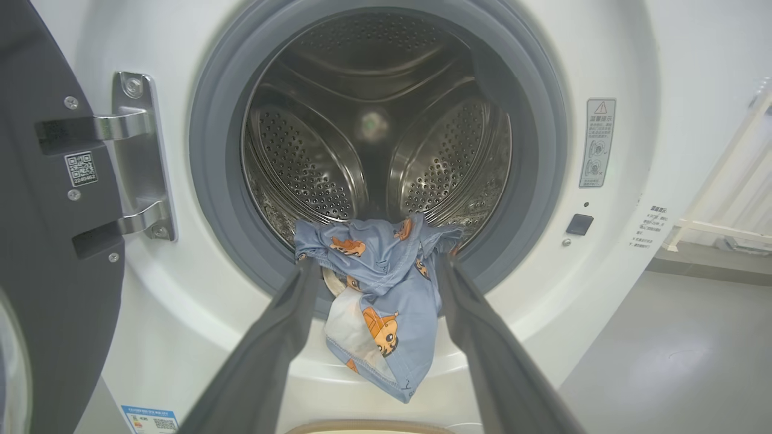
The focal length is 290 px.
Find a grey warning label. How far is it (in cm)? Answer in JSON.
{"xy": [596, 142], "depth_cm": 24.9}
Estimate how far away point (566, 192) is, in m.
0.27
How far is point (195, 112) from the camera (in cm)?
21.1
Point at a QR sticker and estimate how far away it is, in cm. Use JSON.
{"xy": [80, 168], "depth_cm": 17.2}
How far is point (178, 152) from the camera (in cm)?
22.4
